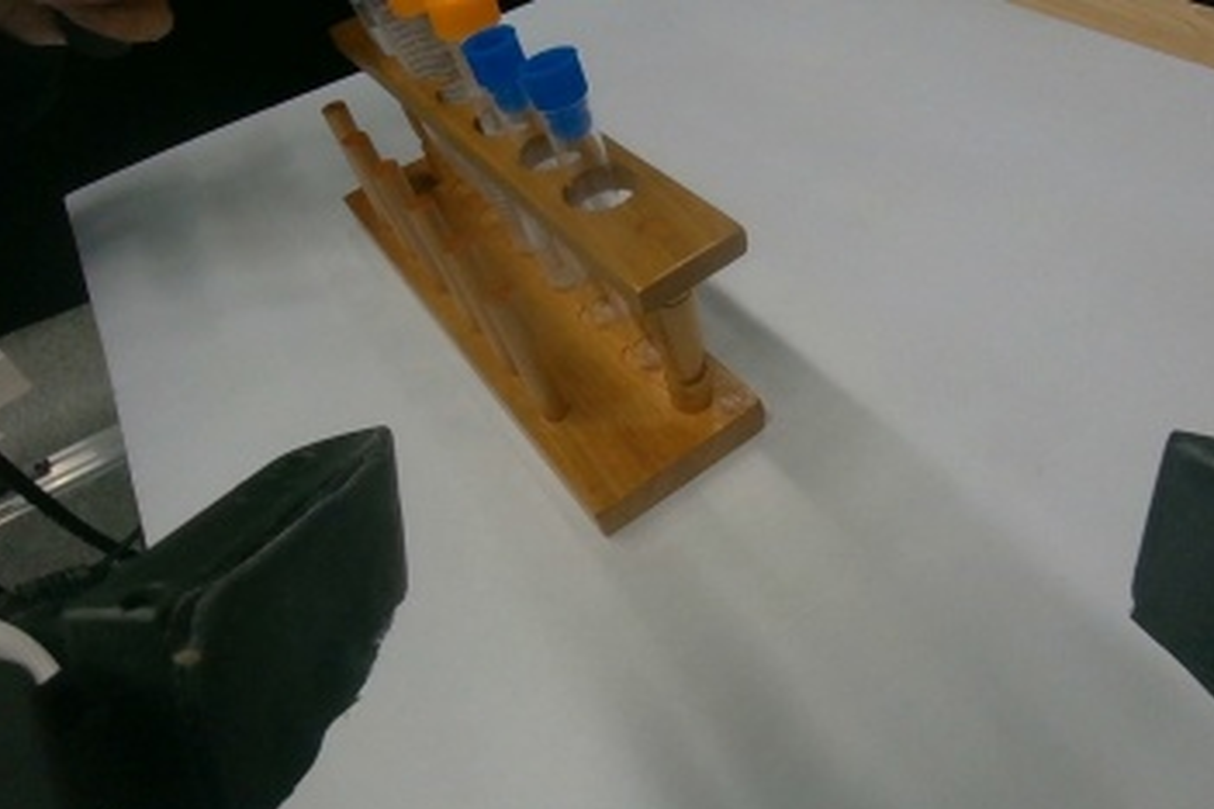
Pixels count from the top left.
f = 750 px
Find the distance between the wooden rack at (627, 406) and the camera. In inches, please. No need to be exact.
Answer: around 10 inches
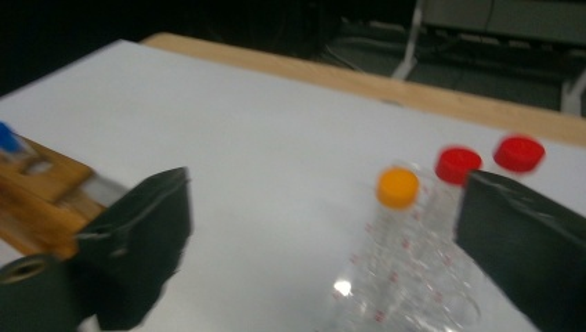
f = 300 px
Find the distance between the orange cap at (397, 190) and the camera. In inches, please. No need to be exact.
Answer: around 6 inches
